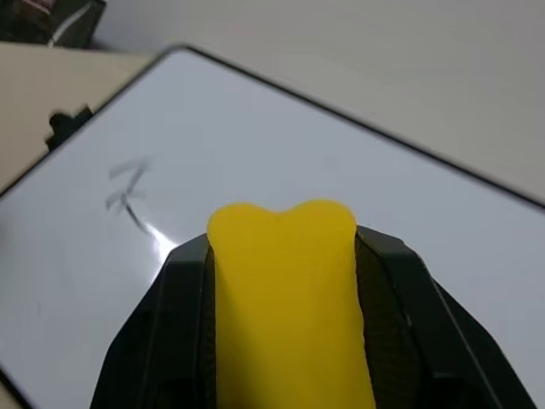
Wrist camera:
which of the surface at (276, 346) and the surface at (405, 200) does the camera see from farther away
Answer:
The surface at (405, 200).
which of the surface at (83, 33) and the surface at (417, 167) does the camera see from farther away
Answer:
The surface at (83, 33).
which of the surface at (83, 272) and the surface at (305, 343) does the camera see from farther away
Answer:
The surface at (83, 272).
